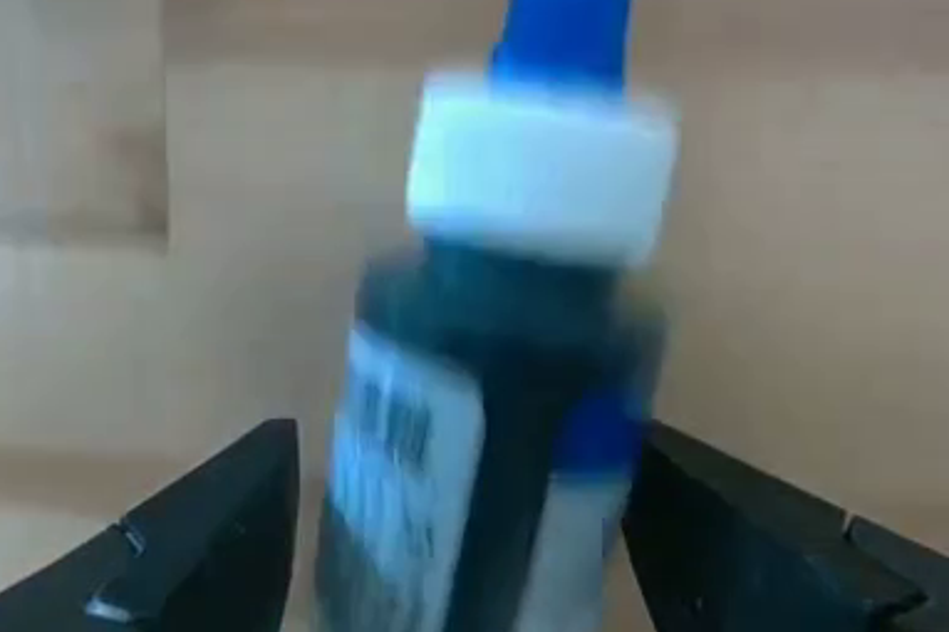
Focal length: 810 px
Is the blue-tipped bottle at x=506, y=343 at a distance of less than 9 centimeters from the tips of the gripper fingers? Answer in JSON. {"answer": true}
